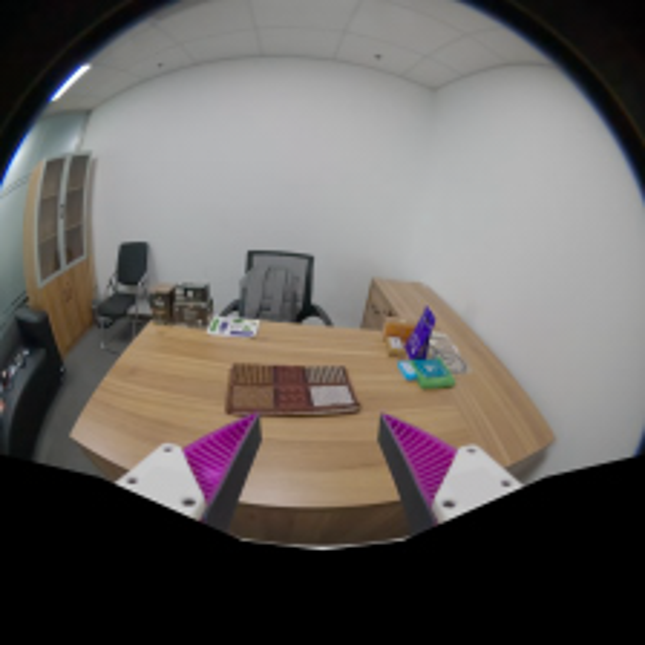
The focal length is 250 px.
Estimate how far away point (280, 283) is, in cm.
137.2
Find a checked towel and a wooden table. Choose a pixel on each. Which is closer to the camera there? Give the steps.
Checked towel: pixel (292, 390), depth ≈ 67.0 cm
Wooden table: pixel (174, 404), depth ≈ 55.2 cm
Compare the depths: 55.2 < 67.0
Answer: wooden table
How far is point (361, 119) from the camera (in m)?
1.469
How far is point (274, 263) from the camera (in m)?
1.476
